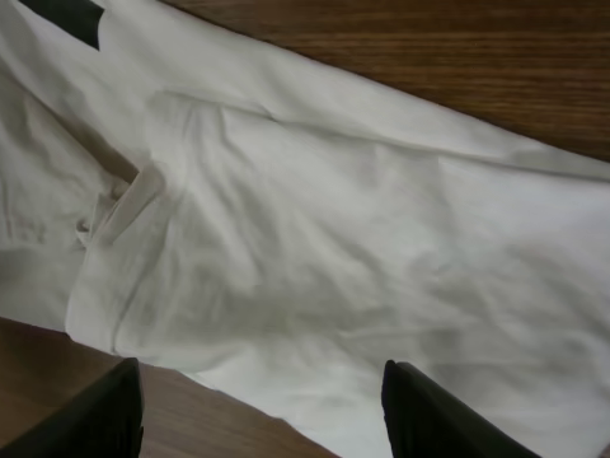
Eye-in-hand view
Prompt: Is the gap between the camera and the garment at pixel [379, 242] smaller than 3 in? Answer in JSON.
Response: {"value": false}

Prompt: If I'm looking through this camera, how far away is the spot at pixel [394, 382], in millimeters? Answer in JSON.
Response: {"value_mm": 90}

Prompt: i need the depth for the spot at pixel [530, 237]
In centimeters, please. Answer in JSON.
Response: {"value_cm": 17.0}

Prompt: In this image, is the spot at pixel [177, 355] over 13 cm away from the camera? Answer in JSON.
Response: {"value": true}

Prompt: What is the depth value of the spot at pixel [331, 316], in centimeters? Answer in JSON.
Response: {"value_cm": 19.9}

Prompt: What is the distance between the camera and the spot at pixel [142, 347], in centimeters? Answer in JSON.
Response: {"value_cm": 19.4}

